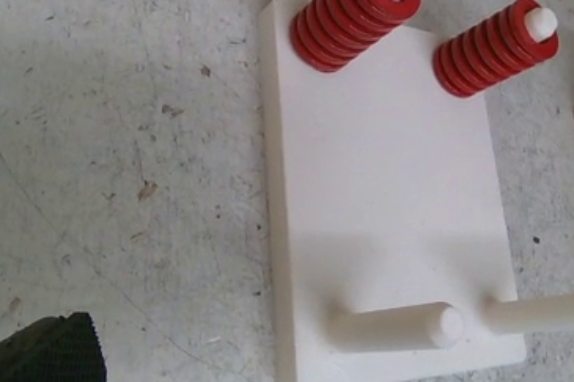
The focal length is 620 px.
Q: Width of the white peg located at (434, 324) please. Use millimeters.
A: 12 mm
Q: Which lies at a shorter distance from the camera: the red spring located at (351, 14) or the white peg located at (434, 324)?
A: the white peg
